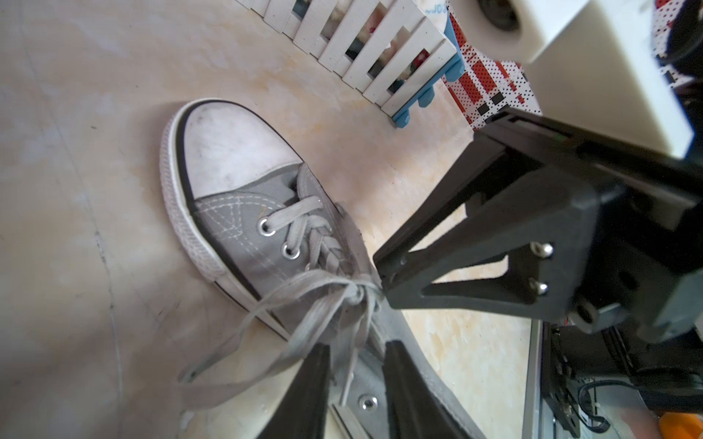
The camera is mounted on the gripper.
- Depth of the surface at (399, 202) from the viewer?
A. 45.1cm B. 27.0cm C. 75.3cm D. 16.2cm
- B
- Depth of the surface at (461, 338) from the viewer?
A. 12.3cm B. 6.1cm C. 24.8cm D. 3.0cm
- C
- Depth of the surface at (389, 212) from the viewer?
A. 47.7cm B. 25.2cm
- B
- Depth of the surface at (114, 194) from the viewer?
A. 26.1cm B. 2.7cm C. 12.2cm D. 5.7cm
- C
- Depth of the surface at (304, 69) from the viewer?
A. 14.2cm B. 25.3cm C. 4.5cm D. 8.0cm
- B
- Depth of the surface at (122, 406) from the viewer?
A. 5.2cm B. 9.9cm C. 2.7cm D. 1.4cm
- B
